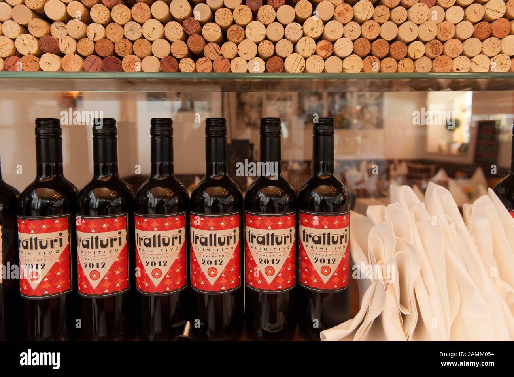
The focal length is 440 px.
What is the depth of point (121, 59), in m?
0.639
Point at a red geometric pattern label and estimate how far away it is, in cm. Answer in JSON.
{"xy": [44, 256], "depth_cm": 59.0}
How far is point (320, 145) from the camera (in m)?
0.614
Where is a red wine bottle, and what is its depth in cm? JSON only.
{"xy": [216, 246], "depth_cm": 59.6}
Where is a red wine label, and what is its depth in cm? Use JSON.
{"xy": [215, 252], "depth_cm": 59.6}
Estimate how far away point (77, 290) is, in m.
0.627
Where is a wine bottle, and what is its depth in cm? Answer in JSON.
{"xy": [271, 244], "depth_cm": 59.9}
